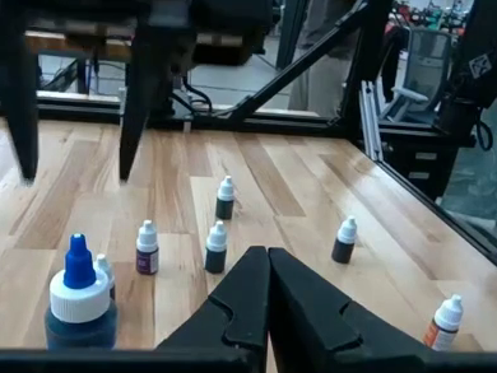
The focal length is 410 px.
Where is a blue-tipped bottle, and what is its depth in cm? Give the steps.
Location: (83, 313)
Opposite edges: (50, 292), (108, 292)
Size in the image = 108 - 50 = 58 px
Actual size ≈ 2.6 cm
Distance = focal length · actual size / size in the image = 410 · 2.6 / 58 = 18.4 cm
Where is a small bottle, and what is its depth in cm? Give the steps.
Location: (148, 238)
Opposite edges: (147, 220), (147, 274)
Size in the image = 274 - 220 = 54 px
Actual size ≈ 4.8 cm
Distance = focal length · actual size / size in the image = 410 · 4.8 / 54 = 36.4 cm
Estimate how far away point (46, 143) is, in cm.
59.6
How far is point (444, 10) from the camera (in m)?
3.056
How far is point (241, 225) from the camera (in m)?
0.456
